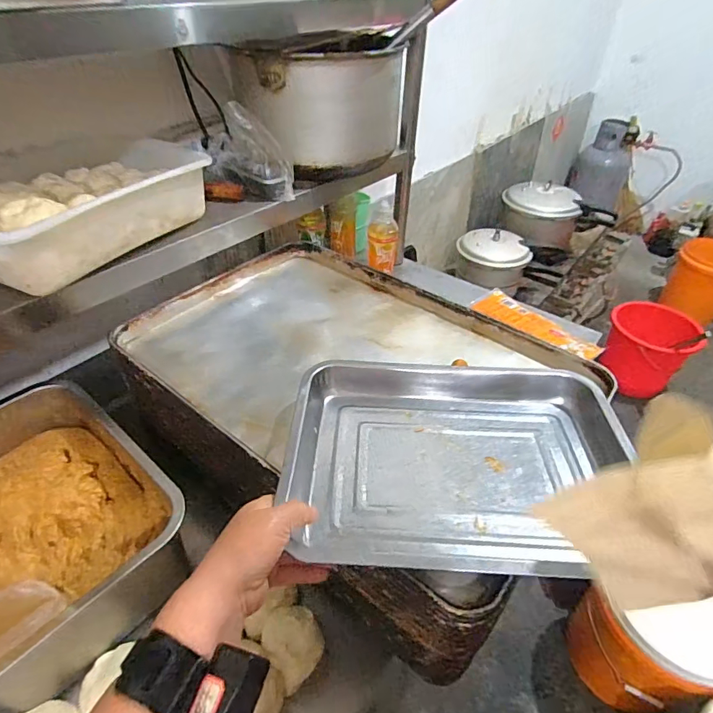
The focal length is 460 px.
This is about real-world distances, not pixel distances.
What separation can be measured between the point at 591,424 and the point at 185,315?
0.60 metres

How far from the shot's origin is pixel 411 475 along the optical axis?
482 millimetres

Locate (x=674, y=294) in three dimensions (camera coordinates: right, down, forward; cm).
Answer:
(168.7, -32.7, 242.0)

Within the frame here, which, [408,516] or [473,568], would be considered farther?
[408,516]

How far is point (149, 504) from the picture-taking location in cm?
58.3

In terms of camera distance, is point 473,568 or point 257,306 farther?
point 257,306

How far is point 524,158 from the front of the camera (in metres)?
2.38

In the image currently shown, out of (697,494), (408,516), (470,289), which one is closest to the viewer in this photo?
(697,494)

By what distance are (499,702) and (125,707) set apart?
120.9 cm

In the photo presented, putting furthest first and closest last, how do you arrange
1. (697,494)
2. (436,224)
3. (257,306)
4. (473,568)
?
1. (436,224)
2. (257,306)
3. (473,568)
4. (697,494)

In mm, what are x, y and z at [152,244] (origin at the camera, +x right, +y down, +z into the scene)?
(-314, -173, 702)

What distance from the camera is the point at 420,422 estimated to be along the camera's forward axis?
0.54 m

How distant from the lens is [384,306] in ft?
2.46

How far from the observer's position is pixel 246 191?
0.80 m

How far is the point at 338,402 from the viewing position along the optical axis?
559 mm

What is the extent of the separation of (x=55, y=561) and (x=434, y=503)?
46.6cm

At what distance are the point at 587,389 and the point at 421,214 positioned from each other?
141.0 cm

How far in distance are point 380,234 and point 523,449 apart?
634 millimetres

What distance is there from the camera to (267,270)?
83.6cm

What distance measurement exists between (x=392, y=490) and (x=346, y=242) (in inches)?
32.89

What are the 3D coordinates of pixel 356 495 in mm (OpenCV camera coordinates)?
(0, 140, 460)

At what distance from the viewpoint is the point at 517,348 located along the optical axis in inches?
26.12
